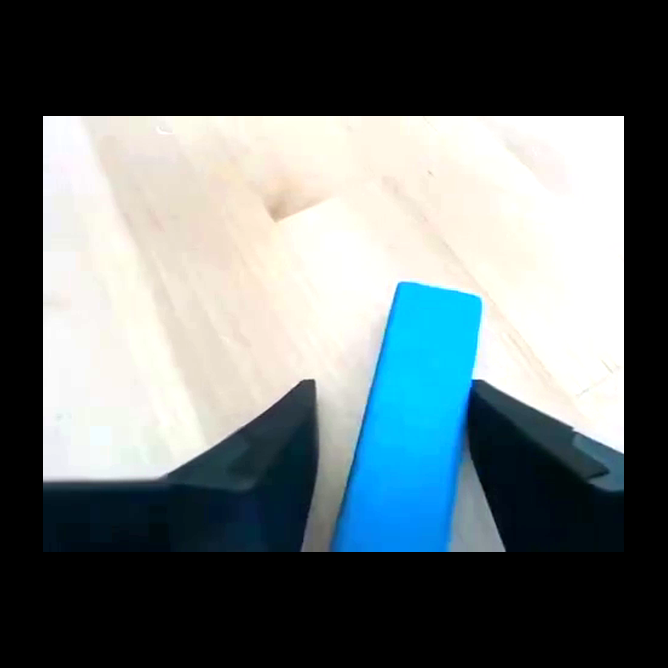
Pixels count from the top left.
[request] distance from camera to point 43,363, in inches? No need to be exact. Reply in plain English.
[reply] Roughly 5 inches from the viewpoint.
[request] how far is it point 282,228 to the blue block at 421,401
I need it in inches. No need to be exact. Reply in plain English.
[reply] 3 inches
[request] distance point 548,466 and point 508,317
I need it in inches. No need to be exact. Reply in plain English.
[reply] Looks like 2 inches.
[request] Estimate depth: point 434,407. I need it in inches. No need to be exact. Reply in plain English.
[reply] That's 4 inches.
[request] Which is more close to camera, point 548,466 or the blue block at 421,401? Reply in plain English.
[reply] It's point 548,466.
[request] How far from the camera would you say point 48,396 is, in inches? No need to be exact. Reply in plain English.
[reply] Point 48,396 sits about 5 inches away.
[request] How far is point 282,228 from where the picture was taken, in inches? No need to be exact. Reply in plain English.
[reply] I'd estimate 5 inches.
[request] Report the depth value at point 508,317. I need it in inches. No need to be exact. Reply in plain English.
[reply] It's roughly 5 inches from the lens.
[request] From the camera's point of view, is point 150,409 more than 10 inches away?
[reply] No
